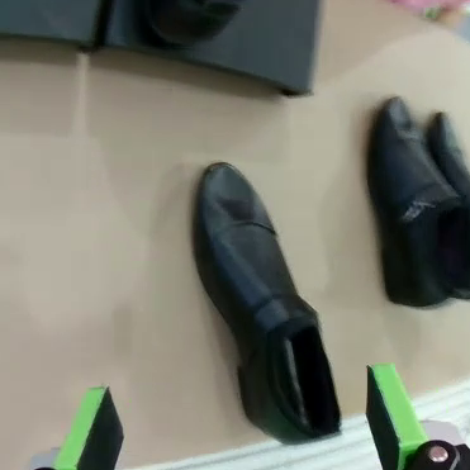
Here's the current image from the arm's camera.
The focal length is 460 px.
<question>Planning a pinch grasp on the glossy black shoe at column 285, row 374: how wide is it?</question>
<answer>7.3 cm.</answer>
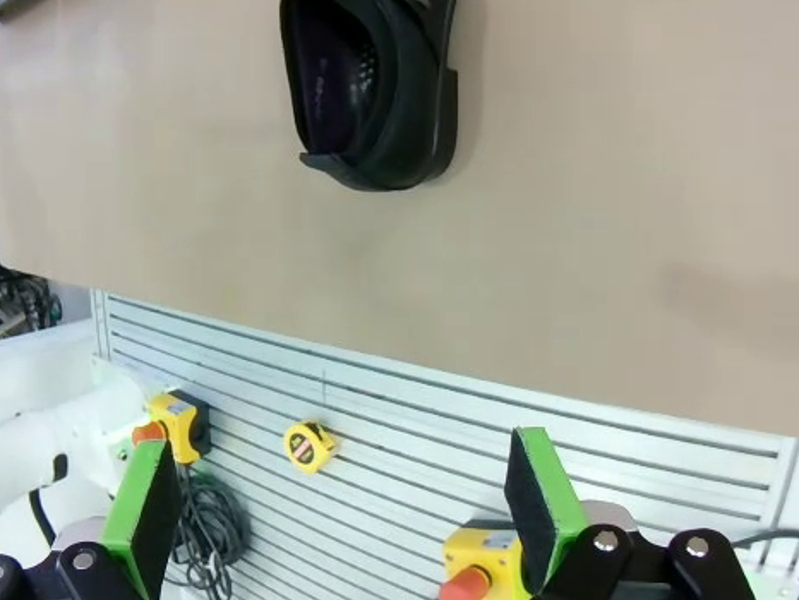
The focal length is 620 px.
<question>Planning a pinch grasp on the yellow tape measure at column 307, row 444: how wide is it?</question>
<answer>5.7 cm.</answer>
